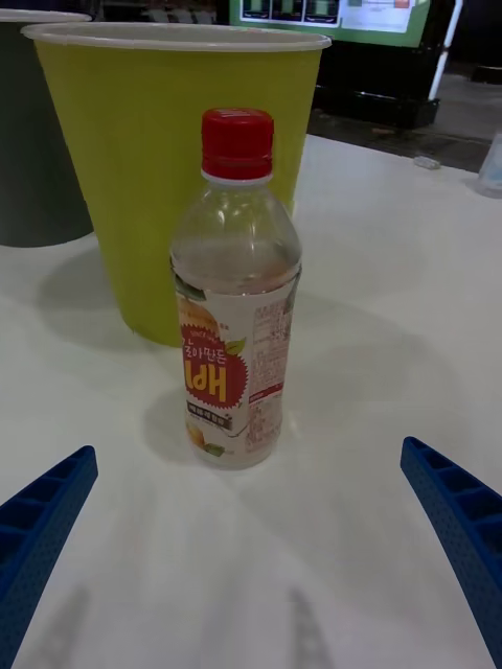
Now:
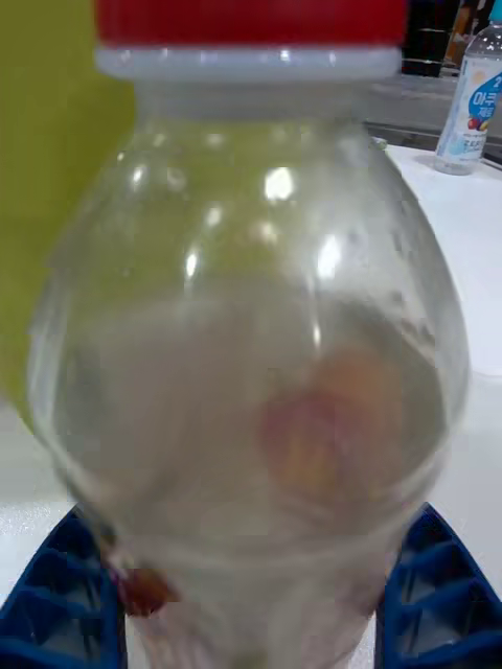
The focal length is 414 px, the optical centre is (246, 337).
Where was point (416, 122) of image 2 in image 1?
out of view
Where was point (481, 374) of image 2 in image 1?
[423, 336]
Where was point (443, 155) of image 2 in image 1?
[483, 178]
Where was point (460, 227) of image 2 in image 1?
[469, 239]
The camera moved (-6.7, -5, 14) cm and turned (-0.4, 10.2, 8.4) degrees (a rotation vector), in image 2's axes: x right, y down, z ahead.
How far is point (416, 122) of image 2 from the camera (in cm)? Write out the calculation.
Same point in image 1: out of view, so can't triangulate
Depth by eye ≈ 382.8 cm
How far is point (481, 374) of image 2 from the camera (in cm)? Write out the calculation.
Same point in image 1: (423, 336)
Lens distortion: small
Corrected for the turn = (423, 336) rotated by (0.4, -10.2, -8.4) degrees = (339, 314)
Disparity in x = 339 - 481 = -142 px
Pixels from centre = 339 - 246 = 93 px
Depth = (focal length × move right - pixels from centre × move ahead) / disparity = (414 × (-6.7) - 93 × 14) / (-142) = (-2773.8 - 1302) / (-142) = -4075.8 / (-142) = 28.7 cm
